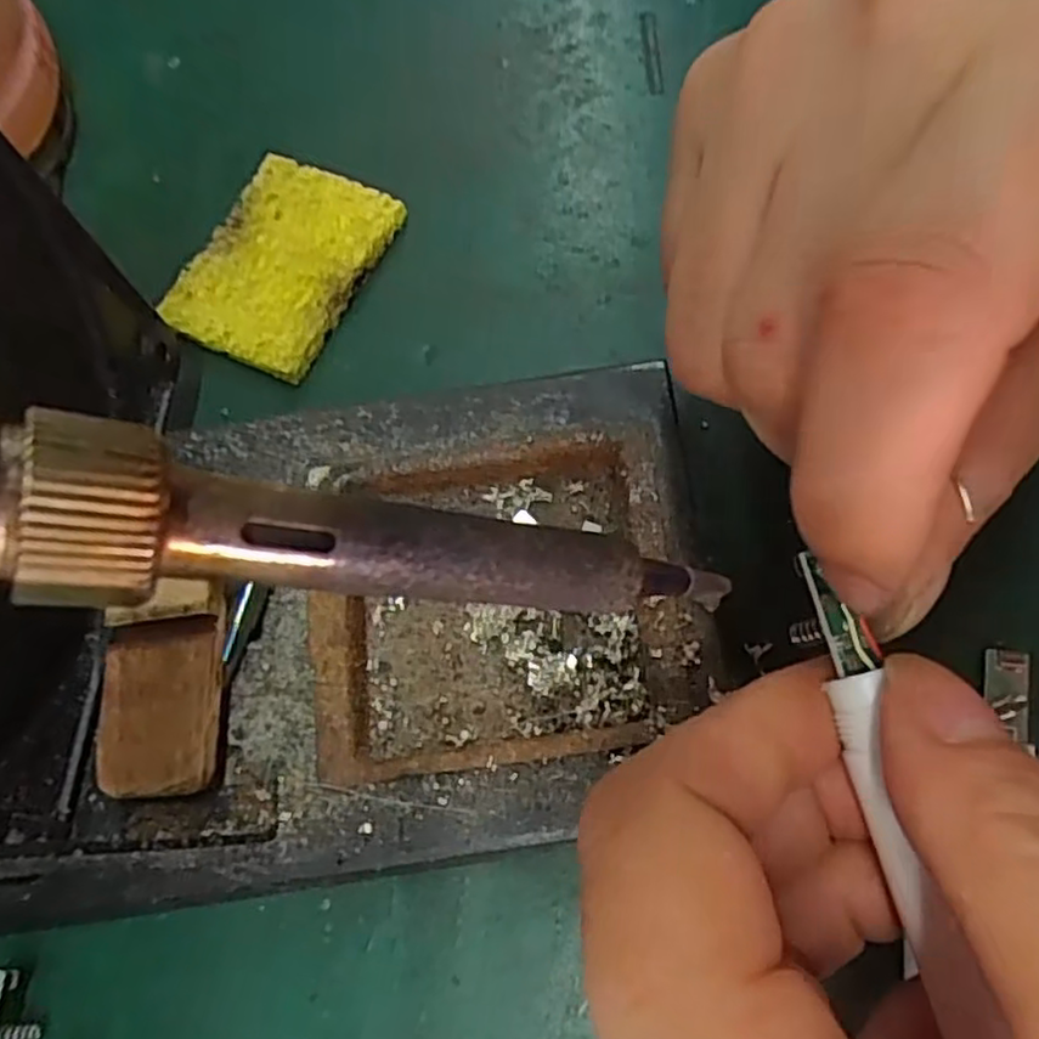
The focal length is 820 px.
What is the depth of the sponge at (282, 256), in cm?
20.7
